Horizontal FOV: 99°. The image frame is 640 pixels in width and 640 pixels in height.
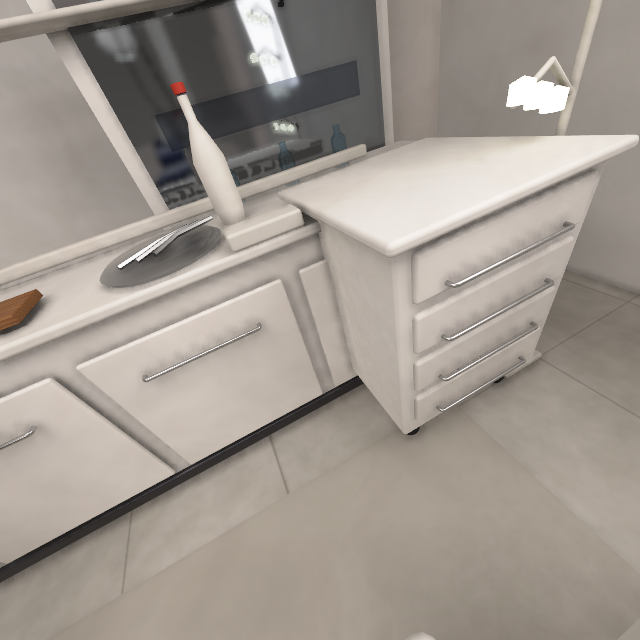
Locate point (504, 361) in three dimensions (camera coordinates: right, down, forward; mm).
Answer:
(629, 141, 928)

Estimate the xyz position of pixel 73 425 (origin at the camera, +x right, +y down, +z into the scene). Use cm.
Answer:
(-72.0, 30.8, 79.5)

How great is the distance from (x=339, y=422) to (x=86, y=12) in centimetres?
166.5

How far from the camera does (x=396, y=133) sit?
211.1 centimetres

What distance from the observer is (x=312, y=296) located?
0.91 metres

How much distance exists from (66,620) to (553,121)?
2818 millimetres

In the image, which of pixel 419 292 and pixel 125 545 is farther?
pixel 125 545

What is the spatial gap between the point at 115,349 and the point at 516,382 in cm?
144.7

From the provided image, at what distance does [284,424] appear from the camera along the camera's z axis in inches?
47.52

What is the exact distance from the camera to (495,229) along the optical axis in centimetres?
57.1

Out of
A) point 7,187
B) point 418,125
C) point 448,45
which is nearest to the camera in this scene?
point 7,187

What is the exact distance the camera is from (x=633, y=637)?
45.3 centimetres

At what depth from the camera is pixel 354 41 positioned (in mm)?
1249

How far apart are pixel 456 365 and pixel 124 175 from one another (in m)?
1.98

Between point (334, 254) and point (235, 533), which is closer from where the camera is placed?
point (334, 254)

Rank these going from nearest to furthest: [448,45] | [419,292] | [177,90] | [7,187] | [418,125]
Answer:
[419,292]
[177,90]
[7,187]
[448,45]
[418,125]

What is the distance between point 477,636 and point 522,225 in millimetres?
984

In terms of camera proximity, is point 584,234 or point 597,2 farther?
point 584,234

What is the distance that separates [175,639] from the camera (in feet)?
2.56

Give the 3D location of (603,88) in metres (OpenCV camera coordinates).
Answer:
(1.207, -0.986, 1.160)

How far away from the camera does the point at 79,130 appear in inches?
55.98

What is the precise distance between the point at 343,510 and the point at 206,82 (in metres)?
1.72

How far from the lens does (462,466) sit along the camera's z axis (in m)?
0.95
